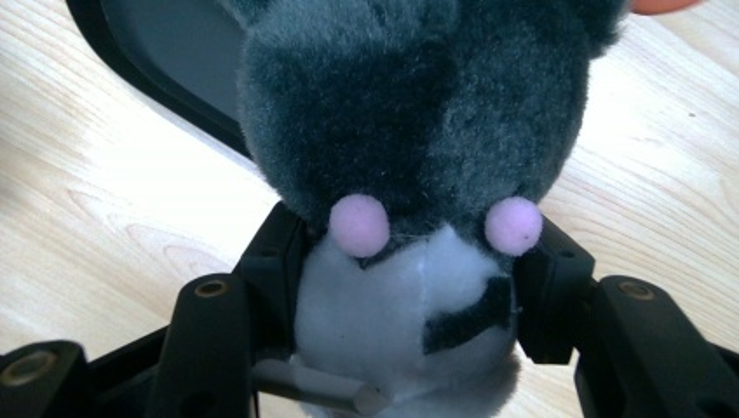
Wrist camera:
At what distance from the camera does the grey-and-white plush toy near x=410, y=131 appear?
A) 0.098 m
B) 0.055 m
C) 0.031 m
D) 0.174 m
B)
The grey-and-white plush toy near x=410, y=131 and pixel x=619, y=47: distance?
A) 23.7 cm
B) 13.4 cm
A)
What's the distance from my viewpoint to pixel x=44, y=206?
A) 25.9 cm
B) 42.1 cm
A)
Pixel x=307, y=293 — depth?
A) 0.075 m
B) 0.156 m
A)
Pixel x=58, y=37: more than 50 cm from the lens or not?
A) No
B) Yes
A)
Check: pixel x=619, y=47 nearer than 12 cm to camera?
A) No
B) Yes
A)
